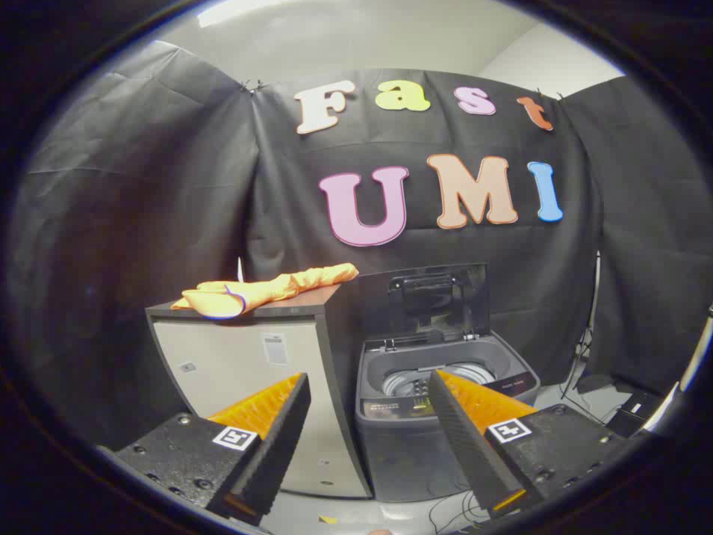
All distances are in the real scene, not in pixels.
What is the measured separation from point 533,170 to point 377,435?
112.2 centimetres

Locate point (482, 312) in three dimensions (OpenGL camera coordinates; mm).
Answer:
(330, -134, -571)

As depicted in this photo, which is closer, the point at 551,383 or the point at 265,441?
the point at 265,441

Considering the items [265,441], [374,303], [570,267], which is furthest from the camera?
[570,267]

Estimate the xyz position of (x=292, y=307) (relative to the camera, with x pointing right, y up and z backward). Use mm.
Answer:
(-96, -67, -352)

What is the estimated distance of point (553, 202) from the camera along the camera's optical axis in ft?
2.344

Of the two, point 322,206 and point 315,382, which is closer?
point 315,382

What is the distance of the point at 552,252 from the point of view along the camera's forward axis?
0.730 m

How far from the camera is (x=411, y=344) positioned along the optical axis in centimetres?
60.4

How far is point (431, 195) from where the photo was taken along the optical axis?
77.3cm

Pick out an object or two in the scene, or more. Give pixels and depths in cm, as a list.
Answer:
- cabinet (246, 356): 37.1 cm
- open-lidded washing machine (407, 444): 35.9 cm

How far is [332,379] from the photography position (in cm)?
36.4

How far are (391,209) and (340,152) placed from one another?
327 mm

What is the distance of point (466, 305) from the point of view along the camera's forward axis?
0.577m

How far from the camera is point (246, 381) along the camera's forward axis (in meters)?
0.378

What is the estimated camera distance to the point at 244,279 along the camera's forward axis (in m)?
0.889

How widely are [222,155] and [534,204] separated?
123.6 cm

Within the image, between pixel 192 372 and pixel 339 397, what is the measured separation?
318 mm
